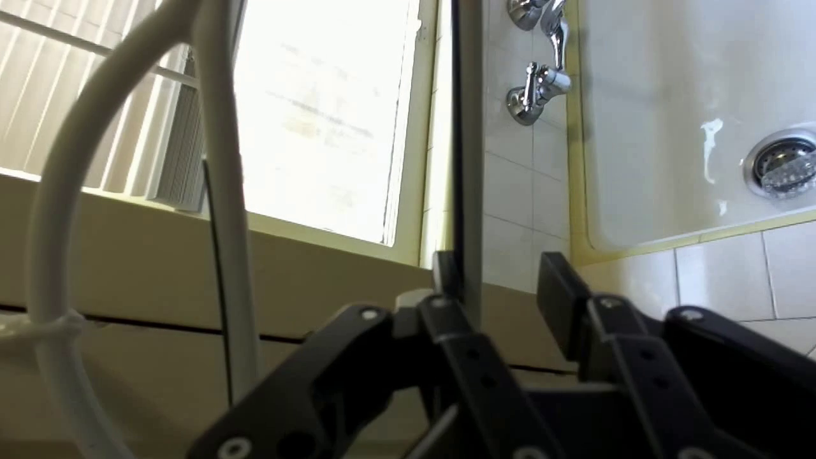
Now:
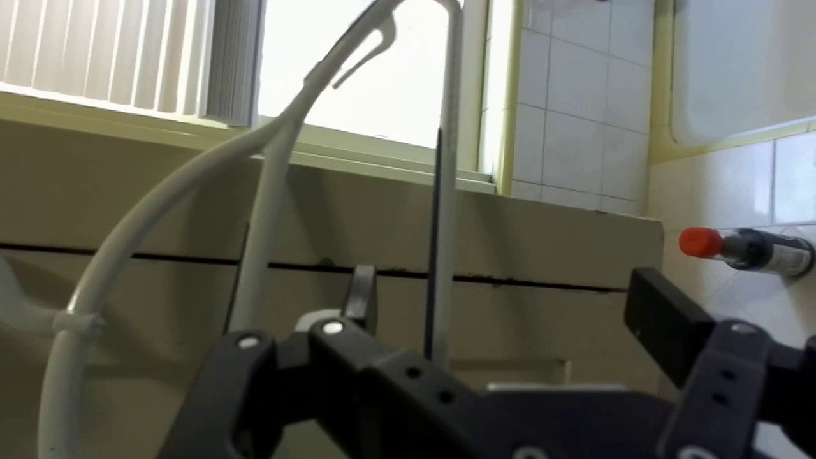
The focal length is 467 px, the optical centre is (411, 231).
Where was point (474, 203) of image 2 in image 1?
hidden
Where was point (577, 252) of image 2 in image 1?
[537, 335]
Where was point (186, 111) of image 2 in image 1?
[134, 193]
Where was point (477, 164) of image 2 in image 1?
[418, 260]
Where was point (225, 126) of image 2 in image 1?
[174, 210]
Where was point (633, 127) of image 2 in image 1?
[556, 233]
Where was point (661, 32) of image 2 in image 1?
[574, 155]
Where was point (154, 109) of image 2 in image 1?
[99, 189]
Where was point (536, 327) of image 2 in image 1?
hidden
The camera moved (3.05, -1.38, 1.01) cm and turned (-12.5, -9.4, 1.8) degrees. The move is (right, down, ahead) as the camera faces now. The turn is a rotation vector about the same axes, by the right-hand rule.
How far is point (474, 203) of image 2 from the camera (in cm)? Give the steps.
Same point in image 1: hidden, so can't triangulate
Depth ≈ 24.5 cm
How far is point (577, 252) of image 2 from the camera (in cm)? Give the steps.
Same point in image 1: (537, 335)
Lens distortion: small
With the camera's turn undone = (537, 335) rotated by (12.5, 9.4, -1.8) degrees = (622, 229)
Shift in x = 622 − 577 = 45 px
Pixels from centre = 622 − 411 = 211 px
Depth = (focal length × move right − pixels from centre × move ahead) ÷ shift = (467 × 3.05 − 211 × 1.01) ÷ 45 = (1424.35 − 213.11) ÷ 45 = 1211.24 ÷ 45 = 26.9 cm
